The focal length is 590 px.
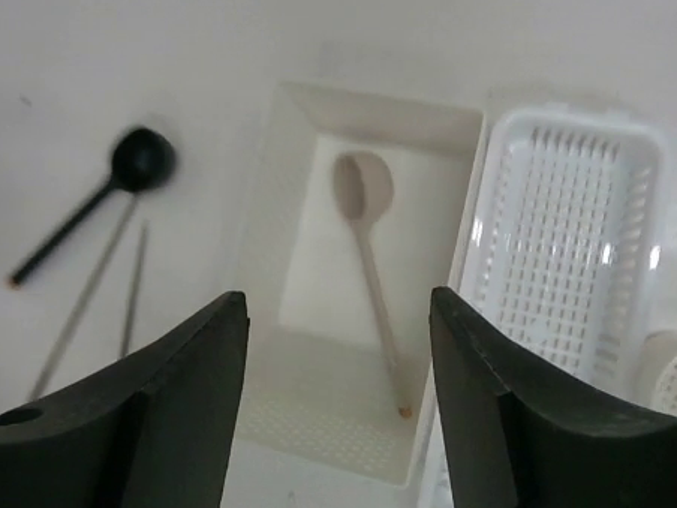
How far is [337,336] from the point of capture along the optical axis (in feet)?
1.345

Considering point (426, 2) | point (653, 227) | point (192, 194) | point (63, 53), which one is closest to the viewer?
point (653, 227)

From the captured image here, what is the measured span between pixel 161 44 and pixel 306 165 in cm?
16.2

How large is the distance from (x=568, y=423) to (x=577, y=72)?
375mm

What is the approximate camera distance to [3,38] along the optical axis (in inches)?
19.33

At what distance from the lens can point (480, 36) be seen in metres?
0.402

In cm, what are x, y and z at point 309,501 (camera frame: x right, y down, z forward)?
(-2.0, 16.8, 41.2)

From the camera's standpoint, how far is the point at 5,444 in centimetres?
5.6

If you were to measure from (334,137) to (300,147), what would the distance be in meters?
0.039

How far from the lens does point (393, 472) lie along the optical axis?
309mm

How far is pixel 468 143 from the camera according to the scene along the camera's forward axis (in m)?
0.361

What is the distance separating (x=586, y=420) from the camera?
0.221 feet

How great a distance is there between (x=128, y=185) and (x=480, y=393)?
38.9 cm

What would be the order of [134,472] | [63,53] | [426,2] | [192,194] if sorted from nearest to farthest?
[134,472] → [426,2] → [192,194] → [63,53]

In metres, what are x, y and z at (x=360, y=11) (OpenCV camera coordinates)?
(0.016, -0.177, 0.422)

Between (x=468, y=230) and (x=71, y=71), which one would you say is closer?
(x=468, y=230)

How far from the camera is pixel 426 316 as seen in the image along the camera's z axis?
15.59 inches

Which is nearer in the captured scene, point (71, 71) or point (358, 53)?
point (358, 53)

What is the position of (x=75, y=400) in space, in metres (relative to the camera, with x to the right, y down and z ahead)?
(-0.036, 0.020, 0.083)

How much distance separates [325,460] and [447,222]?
0.173 metres

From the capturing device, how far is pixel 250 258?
1.136ft

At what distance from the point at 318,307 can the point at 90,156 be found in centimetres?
21.9

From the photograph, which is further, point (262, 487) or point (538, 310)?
point (262, 487)
